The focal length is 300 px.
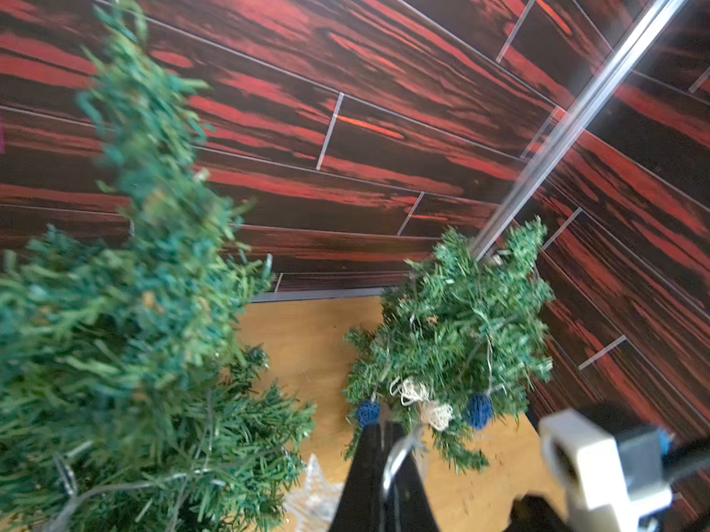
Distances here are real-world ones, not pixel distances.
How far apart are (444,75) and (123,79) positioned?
44.4 cm

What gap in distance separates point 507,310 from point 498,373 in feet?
0.20

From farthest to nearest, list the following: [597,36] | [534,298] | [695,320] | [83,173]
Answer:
[597,36], [695,320], [83,173], [534,298]

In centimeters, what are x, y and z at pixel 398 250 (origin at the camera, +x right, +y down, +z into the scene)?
(10.6, -3.3, 70.1)

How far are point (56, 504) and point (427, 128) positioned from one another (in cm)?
53.0

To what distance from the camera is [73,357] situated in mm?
107

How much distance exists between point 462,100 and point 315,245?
34.5 cm

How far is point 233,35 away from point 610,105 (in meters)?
0.67

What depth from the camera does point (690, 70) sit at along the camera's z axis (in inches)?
18.12

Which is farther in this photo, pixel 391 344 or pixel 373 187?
pixel 373 187

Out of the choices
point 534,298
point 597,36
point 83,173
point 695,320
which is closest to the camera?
point 534,298

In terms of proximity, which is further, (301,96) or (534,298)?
(301,96)

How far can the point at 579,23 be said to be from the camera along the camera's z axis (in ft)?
1.50

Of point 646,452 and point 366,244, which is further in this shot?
point 366,244

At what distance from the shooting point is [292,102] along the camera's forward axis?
0.39 meters

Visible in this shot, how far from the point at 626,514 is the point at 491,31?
511mm

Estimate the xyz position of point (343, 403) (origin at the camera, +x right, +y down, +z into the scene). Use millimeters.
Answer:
(-17, 222, 519)

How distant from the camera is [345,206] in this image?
0.54 m

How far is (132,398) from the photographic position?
0.361ft

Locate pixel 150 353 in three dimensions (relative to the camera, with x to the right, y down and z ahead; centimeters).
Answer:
(-6.7, 2.7, 10.4)

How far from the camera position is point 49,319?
0.10m

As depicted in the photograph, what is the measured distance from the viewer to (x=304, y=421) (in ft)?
0.78

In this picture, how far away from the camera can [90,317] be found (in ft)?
0.34
